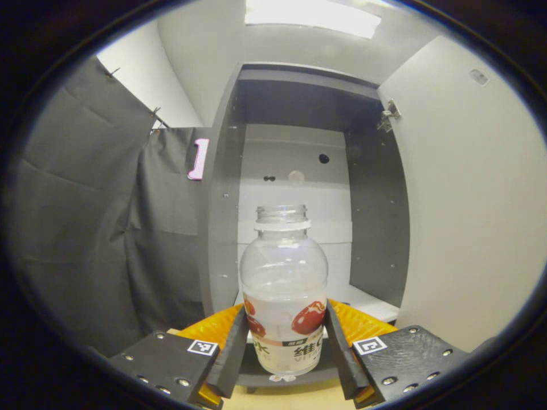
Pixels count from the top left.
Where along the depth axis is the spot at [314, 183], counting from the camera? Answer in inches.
23.1 inches
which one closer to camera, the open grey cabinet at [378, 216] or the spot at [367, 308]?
The spot at [367, 308]
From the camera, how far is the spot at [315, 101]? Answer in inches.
17.1 inches
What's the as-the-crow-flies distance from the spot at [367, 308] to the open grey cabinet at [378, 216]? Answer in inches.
10.7 inches
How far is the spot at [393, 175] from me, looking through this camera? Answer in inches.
13.9 inches
